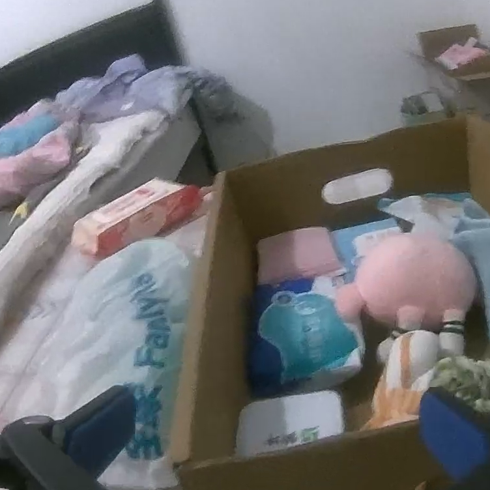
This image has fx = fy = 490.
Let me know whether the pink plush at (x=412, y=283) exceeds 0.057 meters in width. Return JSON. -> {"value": true}
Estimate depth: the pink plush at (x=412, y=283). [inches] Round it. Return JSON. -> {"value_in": 15}
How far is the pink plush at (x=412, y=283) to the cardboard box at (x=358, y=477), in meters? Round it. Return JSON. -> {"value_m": 0.19}
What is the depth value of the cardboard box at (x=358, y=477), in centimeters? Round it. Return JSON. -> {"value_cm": 21}
